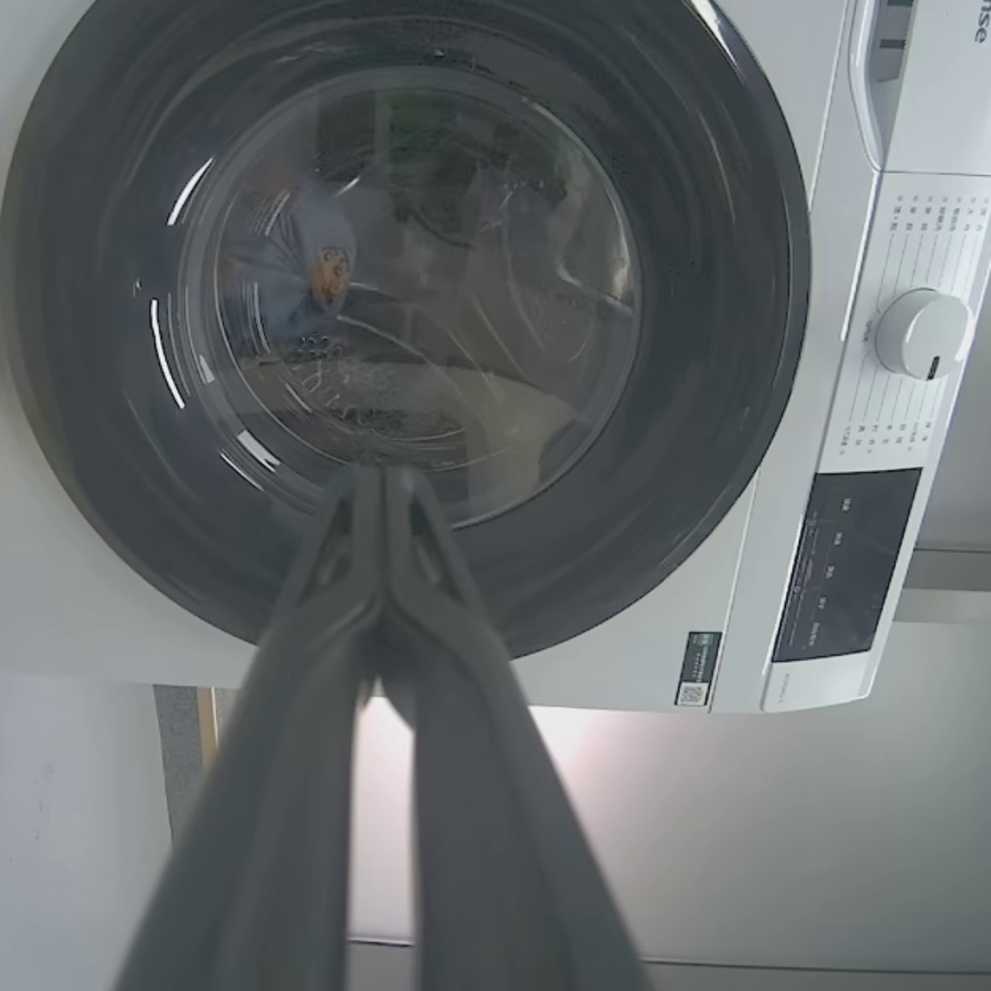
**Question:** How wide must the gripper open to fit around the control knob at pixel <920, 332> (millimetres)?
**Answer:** 53 mm

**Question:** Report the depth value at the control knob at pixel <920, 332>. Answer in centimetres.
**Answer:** 44.9 cm

